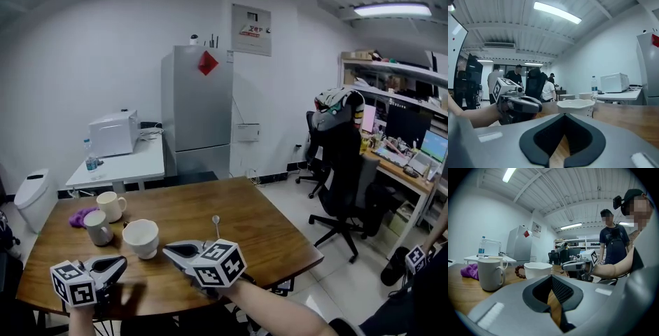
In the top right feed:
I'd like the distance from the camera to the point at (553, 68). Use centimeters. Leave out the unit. 412.5
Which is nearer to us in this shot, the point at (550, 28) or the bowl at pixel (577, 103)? bowl at pixel (577, 103)
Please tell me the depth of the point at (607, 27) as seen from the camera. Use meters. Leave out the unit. 1.411
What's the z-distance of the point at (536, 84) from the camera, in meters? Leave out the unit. 1.063
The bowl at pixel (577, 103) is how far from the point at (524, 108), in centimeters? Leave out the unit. 14.7
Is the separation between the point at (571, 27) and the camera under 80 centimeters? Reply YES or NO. NO.
